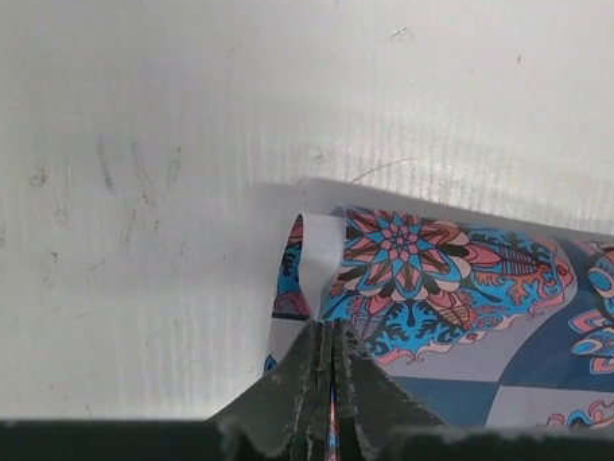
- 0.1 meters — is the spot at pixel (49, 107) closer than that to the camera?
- Nope
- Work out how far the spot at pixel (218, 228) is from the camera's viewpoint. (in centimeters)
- 16.8 centimeters or so.
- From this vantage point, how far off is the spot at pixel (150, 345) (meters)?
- Depth: 0.173 meters.
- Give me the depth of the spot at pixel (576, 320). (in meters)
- Roughly 0.165 meters.
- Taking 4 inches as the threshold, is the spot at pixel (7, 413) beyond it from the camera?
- Yep
